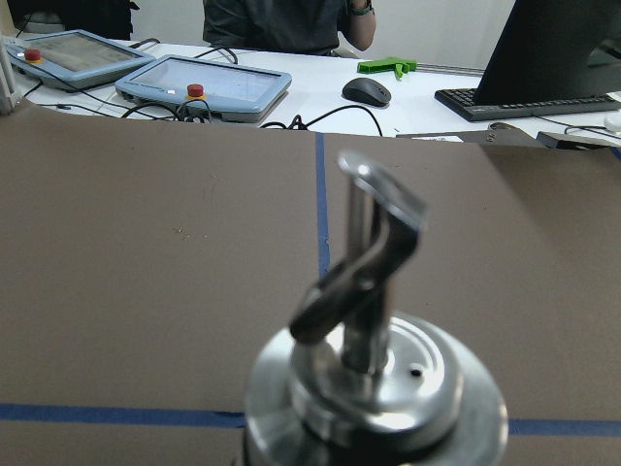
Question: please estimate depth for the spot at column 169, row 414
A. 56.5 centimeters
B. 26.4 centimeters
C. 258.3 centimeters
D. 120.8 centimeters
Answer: B

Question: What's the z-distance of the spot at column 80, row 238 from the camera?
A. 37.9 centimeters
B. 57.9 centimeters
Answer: A

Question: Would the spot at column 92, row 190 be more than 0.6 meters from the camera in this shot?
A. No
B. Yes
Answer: A

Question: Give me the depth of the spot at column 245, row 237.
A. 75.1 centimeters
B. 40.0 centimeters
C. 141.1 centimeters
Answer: B

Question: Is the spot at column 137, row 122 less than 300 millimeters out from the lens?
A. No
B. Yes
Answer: A

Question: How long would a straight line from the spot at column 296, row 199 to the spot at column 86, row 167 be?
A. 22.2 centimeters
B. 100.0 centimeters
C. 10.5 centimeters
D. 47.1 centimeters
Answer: A

